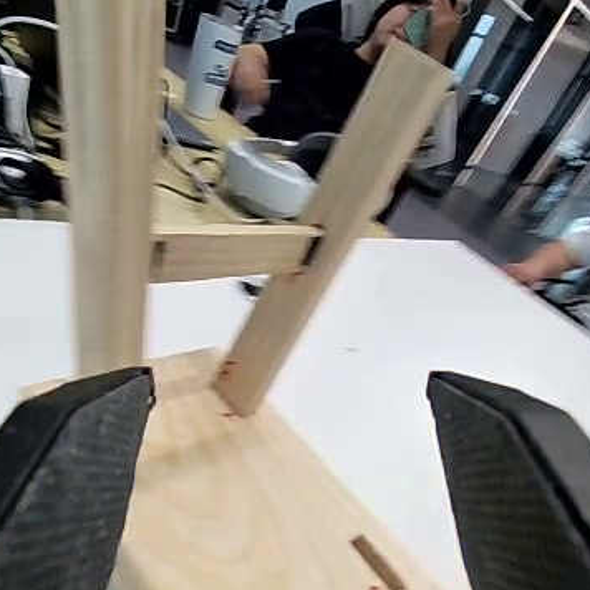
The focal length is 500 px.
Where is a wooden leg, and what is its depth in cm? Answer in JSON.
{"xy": [391, 116], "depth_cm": 22.9}
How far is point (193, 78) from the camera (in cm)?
96.8
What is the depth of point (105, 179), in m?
0.137
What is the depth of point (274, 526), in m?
0.259
